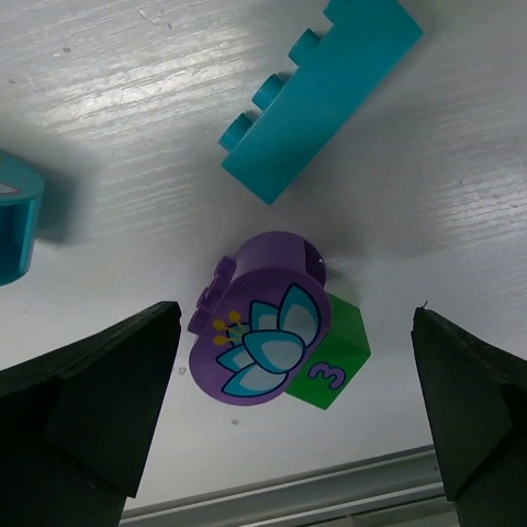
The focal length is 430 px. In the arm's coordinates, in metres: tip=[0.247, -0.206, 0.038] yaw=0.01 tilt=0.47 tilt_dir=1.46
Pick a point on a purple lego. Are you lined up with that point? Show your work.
Purple lego: pixel (260, 321)
Spot straight below the gripper: (293, 315)
Gap right in the picture ≈ -0.011 m
Gap up in the picture ≈ -0.002 m
Picture right, in the arm's axes = (cos(yaw), sin(yaw)) = (cos(0.01), sin(0.01)) = (1.000, 0.010)
Picture up, in the arm's axes = (-sin(yaw), cos(yaw)) = (-0.010, 1.000)
Move = gap right × picture right + gap up × picture up = -0.011 × (1.000, 0.010) + (-0.002) × (-0.010, 1.000) = (-0.011, -0.002) m
Goal = tip + move = (0.247, -0.206) + (-0.011, -0.002) = (0.236, -0.208) m
Length of the move = √((-0.011)² + (-0.002)²) = 0.011 m
Lined up (within 0.02 m)? 0.011 < 0.02, so yes
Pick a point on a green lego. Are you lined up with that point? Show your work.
Green lego: pixel (340, 354)
Spot straight below the gripper: (293, 315)
Gap right in the picture ≈ 0.018 m
Gap up in the picture ≈ -0.017 m
Picture right, in the arm's axes = (cos(yaw), sin(yaw)) = (cos(0.01), sin(0.01)) = (1.000, 0.010)
Picture up, in the arm's axes = (-sin(yaw), cos(yaw)) = (-0.010, 1.000)
Move = gap right × picture right + gap up × picture up = 0.018 × (1.000, 0.010) + (-0.017) × (-0.010, 1.000) = (0.018, -0.017) m
Goal = tip + move = (0.247, -0.206) + (0.018, -0.017) = (0.265, -0.223) m
Length of the move = √(0.018² + (-0.017)²) = 0.025 m
Lined up (within 0.02 m)? 0.025 ≥ 0.02, so no
